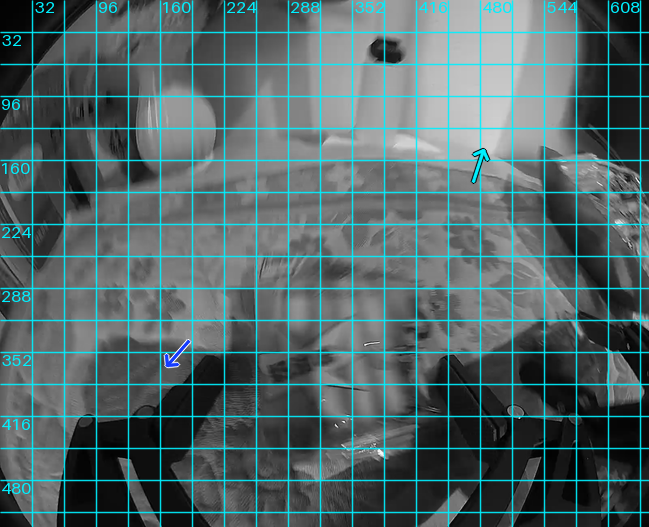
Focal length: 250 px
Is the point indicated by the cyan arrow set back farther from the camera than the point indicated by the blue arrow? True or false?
true
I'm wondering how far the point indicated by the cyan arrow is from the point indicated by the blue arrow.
Roughly 51.1 centimeters in a straight line.
